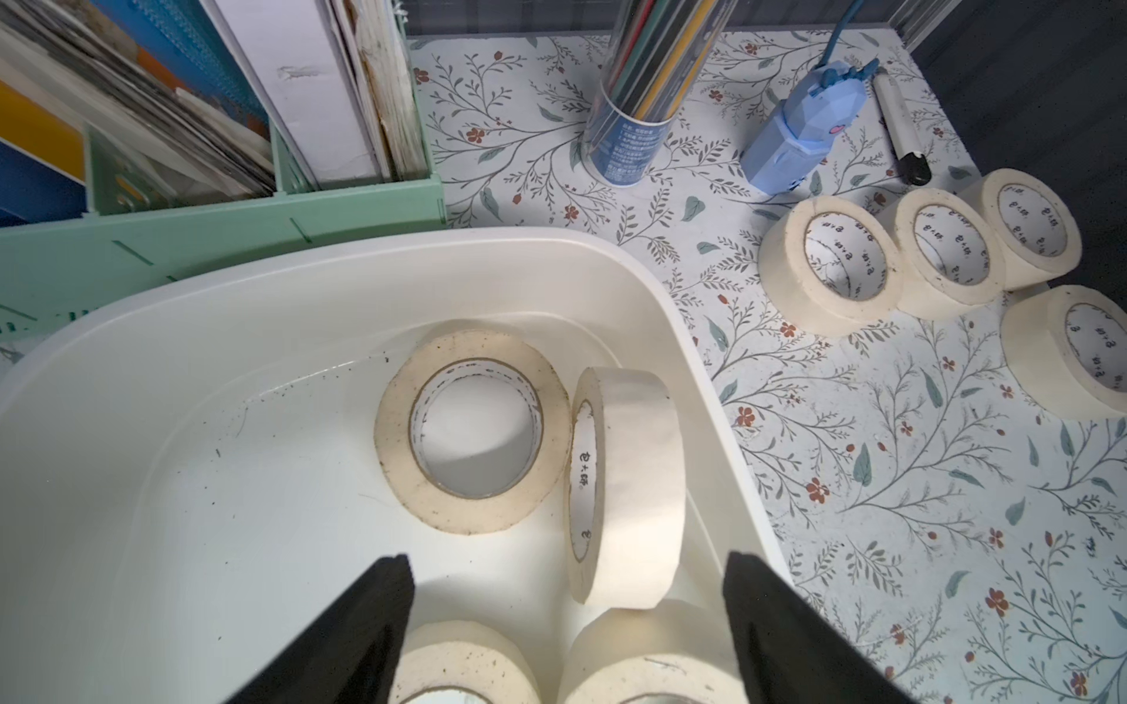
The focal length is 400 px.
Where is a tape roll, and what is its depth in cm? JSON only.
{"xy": [823, 255], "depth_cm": 38.1}
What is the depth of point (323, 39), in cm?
19.2
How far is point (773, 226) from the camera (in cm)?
36.5
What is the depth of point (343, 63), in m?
0.20
